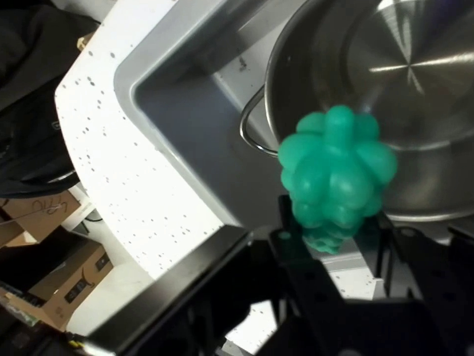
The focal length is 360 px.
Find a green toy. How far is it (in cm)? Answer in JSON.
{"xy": [339, 164], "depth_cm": 13.5}
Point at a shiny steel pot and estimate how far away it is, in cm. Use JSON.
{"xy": [450, 66], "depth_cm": 18.5}
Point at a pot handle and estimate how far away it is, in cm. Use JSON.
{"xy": [256, 98], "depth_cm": 26.3}
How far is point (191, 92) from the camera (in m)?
0.258
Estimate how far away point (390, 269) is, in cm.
12.8
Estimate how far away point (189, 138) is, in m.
0.250
